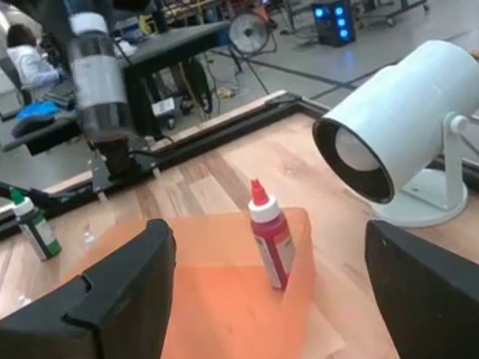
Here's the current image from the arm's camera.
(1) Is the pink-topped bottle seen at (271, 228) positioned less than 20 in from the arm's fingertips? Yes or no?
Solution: Yes
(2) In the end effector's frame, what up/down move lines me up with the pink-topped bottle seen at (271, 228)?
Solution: Down by 5.4 in
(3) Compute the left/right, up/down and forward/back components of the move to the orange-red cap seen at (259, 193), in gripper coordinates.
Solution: Right by 0.6 in, down by 4.2 in and forward by 10.2 in
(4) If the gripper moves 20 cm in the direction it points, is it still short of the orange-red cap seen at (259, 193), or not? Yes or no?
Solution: Yes
